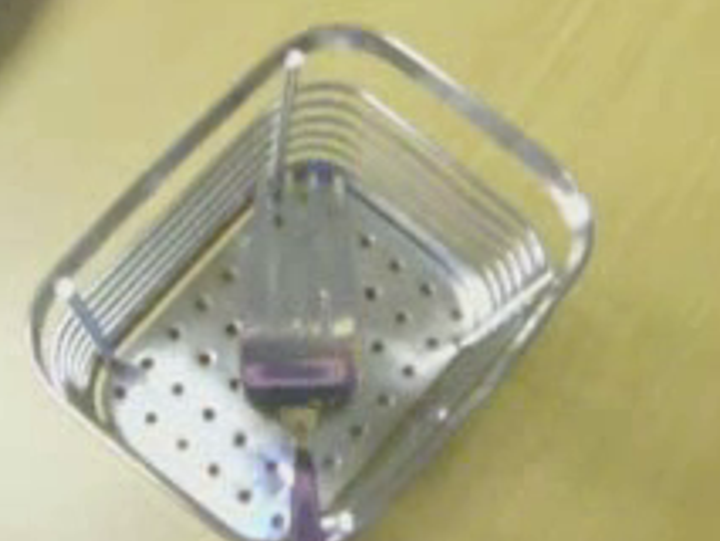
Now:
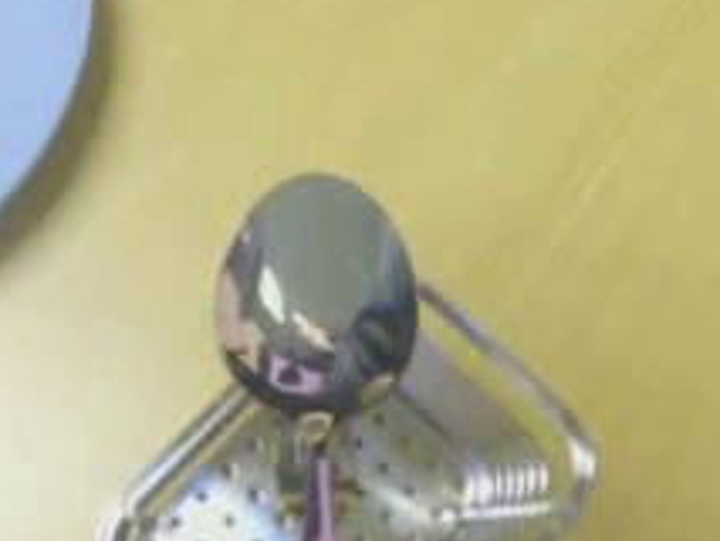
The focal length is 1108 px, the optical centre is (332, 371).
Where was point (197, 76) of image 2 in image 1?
out of view
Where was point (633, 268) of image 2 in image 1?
[631, 92]
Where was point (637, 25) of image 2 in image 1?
out of view
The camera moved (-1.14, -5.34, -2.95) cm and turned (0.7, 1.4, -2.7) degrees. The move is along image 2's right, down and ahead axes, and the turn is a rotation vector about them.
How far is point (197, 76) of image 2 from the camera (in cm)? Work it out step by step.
Match in image 1: out of view, so can't triangulate
Depth by eye ≈ 36.1 cm
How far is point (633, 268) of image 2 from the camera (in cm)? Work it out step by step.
Match in image 1: (631, 92)
Lens distortion: too large to triangulate
Depth by eye ≈ 36.9 cm
